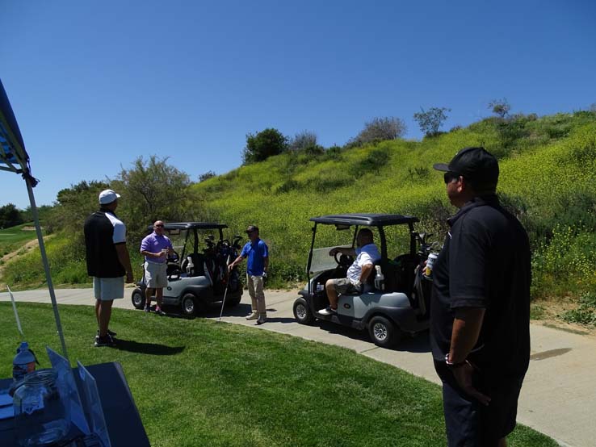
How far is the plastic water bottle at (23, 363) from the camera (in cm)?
226.6
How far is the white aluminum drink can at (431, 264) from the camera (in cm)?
335.4
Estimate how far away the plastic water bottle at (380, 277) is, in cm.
601.2
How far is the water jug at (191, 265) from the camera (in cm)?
839.1
